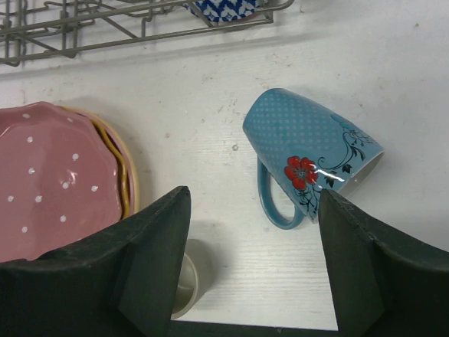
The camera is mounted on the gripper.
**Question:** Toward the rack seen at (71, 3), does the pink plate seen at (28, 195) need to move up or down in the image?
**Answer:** up

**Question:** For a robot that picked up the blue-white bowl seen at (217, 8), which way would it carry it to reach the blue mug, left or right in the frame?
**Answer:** right

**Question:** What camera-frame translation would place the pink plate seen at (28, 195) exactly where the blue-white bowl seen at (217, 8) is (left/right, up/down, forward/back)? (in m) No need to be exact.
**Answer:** right 0.20 m; up 0.18 m; back 0.02 m

